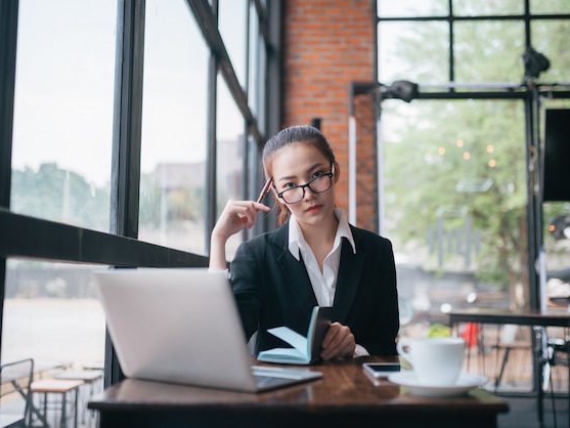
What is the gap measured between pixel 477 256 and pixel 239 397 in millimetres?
5393

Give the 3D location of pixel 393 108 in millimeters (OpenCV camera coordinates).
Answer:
(1036, -1012, 6367)

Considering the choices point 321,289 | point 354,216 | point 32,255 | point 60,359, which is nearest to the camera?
point 32,255

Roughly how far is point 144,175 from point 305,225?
2.00ft

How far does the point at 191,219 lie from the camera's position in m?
2.94

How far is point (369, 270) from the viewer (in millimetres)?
1787

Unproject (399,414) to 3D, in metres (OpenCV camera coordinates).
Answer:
(0.16, 0.28, 0.94)

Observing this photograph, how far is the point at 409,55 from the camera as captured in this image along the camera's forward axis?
6.41 metres

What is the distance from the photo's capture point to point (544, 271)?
5524 mm

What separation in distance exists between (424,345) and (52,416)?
850mm

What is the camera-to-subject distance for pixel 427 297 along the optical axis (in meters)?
6.07

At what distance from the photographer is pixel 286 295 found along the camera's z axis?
1744mm

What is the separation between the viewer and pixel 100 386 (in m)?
1.71

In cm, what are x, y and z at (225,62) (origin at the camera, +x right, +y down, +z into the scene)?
(-32, -81, 357)

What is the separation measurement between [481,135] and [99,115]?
16.8 ft

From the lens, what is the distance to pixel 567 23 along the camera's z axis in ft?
20.7

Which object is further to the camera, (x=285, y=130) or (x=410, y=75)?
(x=410, y=75)

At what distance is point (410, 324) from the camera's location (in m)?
6.05

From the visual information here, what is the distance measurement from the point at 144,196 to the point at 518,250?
467 cm

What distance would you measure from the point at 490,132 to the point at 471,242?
1041mm

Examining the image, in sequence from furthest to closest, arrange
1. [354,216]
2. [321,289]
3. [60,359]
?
[354,216] > [321,289] > [60,359]

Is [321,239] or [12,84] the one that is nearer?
[12,84]

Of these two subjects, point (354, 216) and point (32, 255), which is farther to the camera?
point (354, 216)
